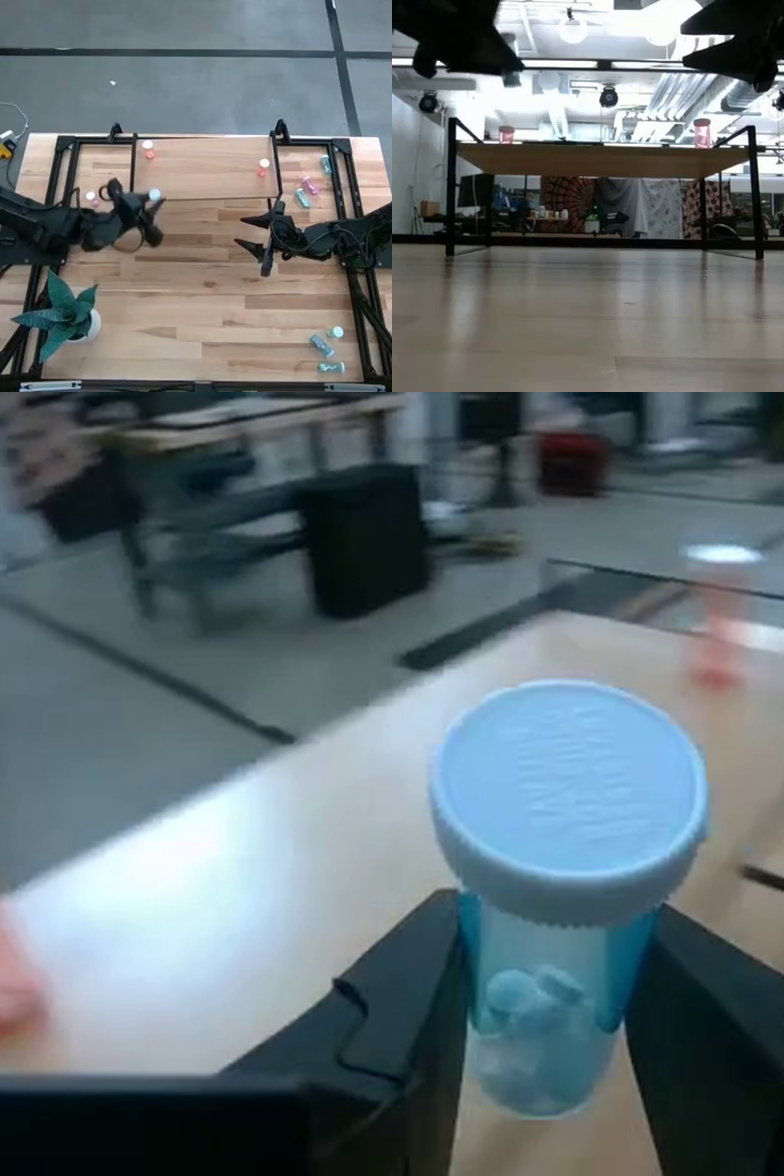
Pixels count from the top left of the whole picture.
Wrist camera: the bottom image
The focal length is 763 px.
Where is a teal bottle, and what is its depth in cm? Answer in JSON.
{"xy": [557, 897], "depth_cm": 7.3}
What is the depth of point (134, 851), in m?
0.303
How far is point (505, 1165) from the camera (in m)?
0.333
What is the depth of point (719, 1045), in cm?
7.0
